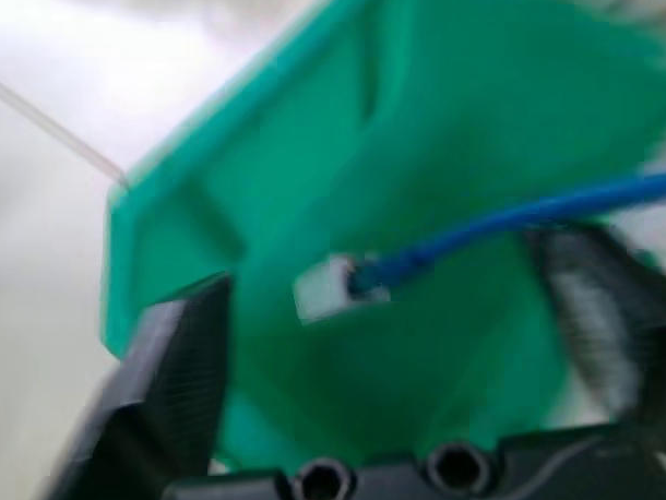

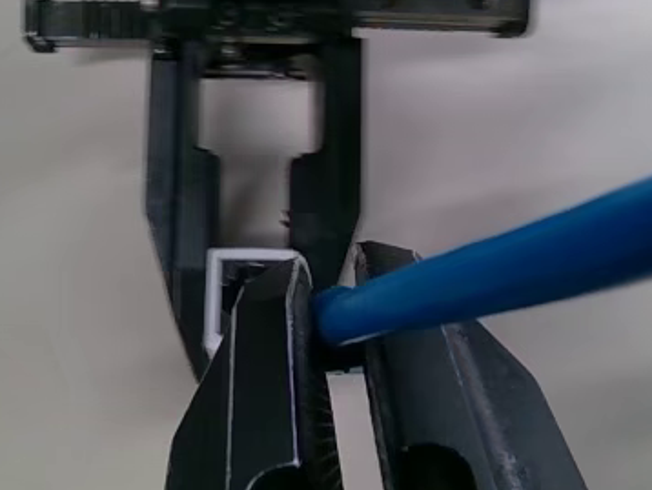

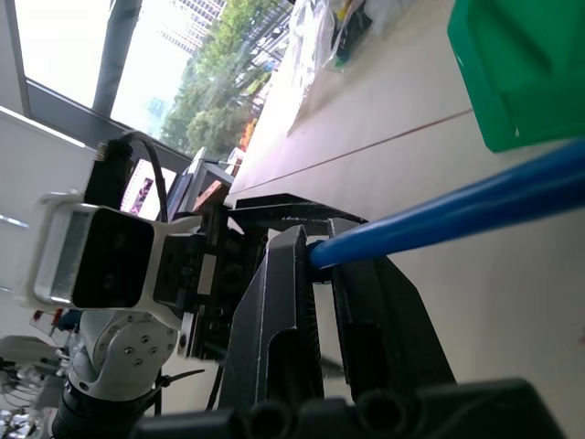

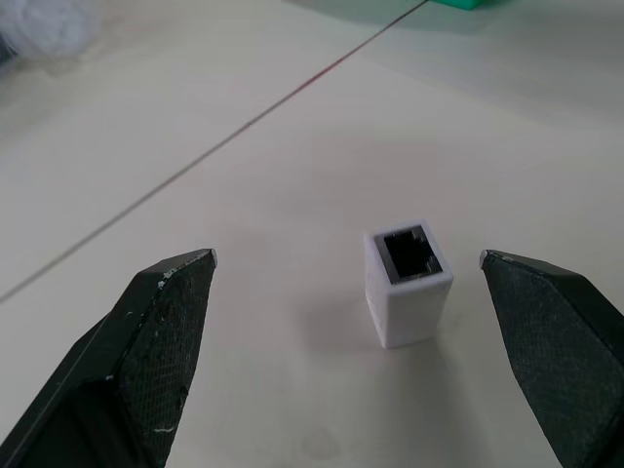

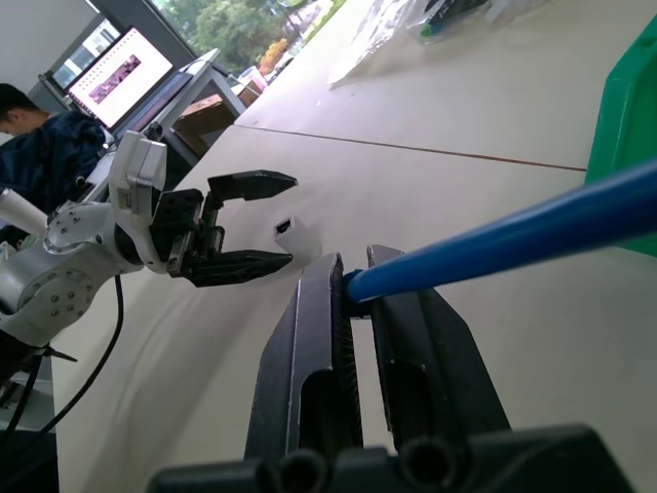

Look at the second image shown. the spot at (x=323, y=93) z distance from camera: 16 centimeters
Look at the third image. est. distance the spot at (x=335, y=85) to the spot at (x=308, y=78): 7 centimeters
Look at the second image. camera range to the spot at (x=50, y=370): 18 centimeters
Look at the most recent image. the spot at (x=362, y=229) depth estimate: 31 centimeters
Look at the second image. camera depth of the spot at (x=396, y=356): 7 centimeters
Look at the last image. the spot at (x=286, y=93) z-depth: 65 centimeters
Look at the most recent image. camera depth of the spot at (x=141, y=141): 27 centimeters
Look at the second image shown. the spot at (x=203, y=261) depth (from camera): 15 centimeters
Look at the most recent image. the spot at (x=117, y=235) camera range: 32 centimeters
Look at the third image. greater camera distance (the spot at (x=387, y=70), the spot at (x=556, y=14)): the spot at (x=387, y=70)
